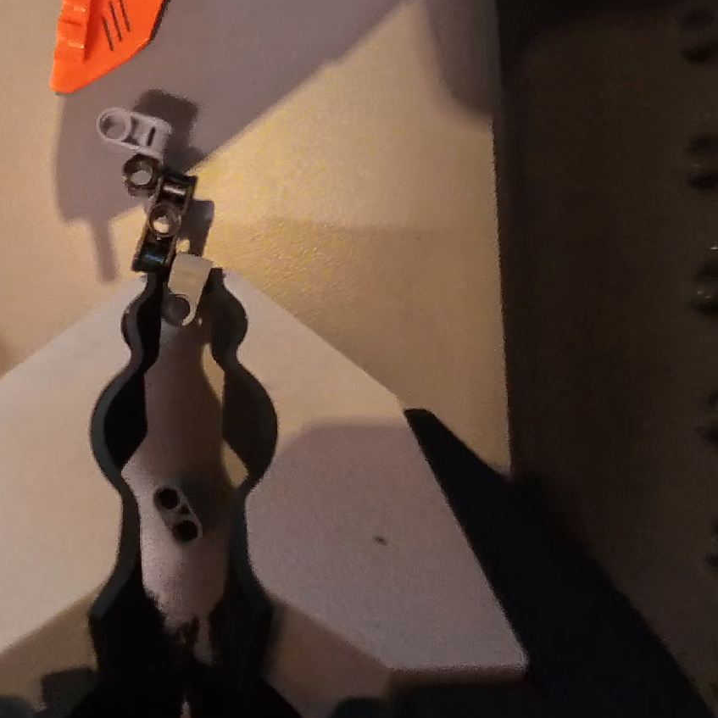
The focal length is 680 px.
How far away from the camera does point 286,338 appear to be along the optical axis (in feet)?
0.36

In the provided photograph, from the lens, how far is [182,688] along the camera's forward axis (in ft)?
0.50

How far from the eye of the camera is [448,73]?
0.511 feet

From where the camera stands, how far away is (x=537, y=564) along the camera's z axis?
8.0 centimetres

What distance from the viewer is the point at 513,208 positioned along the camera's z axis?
0.481ft
